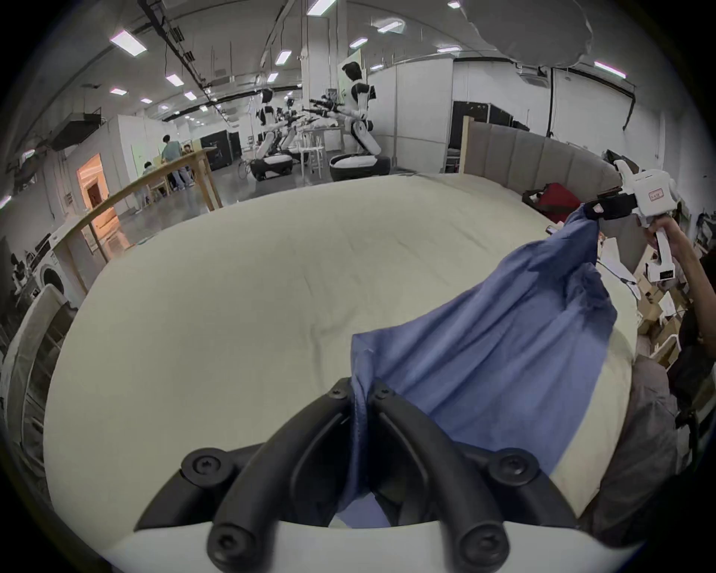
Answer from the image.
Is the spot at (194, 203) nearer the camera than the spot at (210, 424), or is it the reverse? the spot at (210, 424)
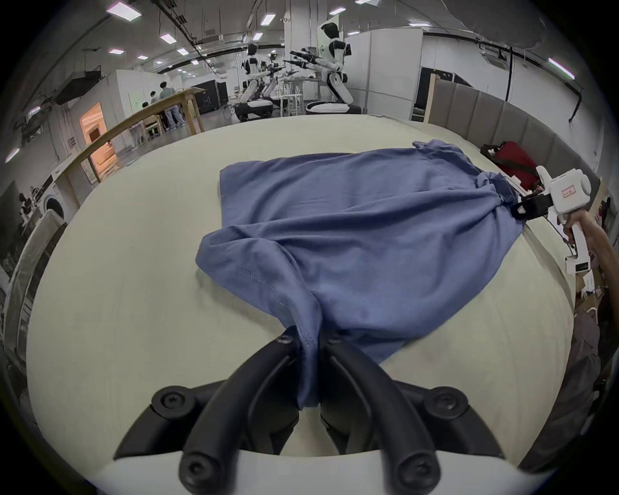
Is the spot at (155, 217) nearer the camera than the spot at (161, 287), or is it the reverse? the spot at (161, 287)
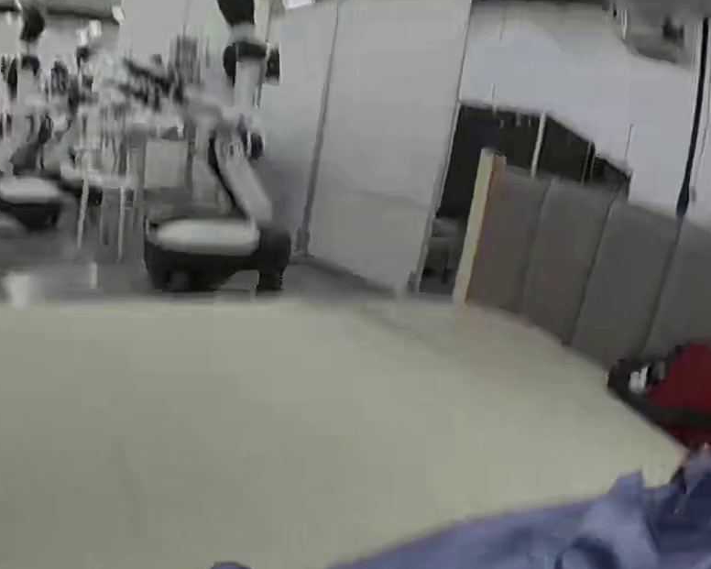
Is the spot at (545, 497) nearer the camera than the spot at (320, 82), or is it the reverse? the spot at (545, 497)
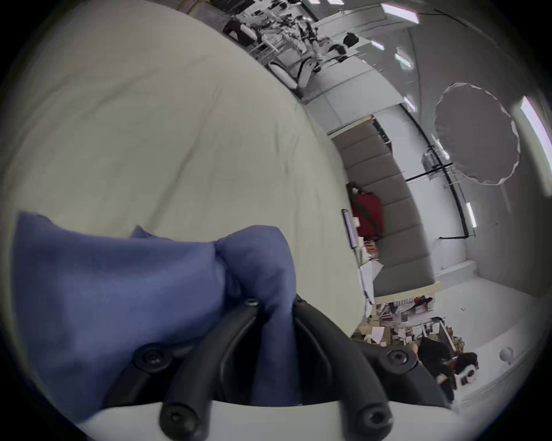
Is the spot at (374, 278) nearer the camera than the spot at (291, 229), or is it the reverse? the spot at (291, 229)
